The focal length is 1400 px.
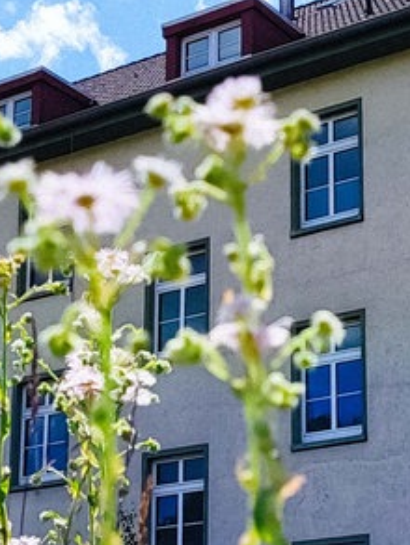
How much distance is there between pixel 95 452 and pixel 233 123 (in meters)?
1.66

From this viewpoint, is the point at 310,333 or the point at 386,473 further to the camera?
the point at 386,473

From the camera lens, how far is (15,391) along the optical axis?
19.5m

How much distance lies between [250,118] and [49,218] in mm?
219

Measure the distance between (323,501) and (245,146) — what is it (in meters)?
14.5

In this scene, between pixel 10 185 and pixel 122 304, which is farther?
pixel 122 304

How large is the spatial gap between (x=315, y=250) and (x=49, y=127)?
5150 millimetres

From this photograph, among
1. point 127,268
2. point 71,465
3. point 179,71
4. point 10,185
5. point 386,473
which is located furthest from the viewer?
point 179,71

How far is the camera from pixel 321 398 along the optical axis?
53.1 ft

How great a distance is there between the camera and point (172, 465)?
17087 millimetres

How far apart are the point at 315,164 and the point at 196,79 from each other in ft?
7.88

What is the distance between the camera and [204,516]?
644 inches

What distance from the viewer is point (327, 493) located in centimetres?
1545

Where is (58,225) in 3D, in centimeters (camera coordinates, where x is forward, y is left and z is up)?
(114, 12, 4)

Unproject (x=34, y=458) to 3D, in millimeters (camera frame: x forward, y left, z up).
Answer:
(18684, 2292, -2501)

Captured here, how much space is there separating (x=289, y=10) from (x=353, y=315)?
28.7 ft

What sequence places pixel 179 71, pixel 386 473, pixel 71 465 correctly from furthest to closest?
1. pixel 179 71
2. pixel 386 473
3. pixel 71 465

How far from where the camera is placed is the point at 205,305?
17.6 metres

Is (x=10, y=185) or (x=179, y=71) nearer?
(x=10, y=185)

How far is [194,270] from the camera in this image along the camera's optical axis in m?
18.0

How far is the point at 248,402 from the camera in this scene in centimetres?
107

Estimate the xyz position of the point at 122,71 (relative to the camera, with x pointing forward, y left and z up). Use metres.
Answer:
(25.48, 1.49, 3.61)

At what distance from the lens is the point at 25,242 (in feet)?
3.58
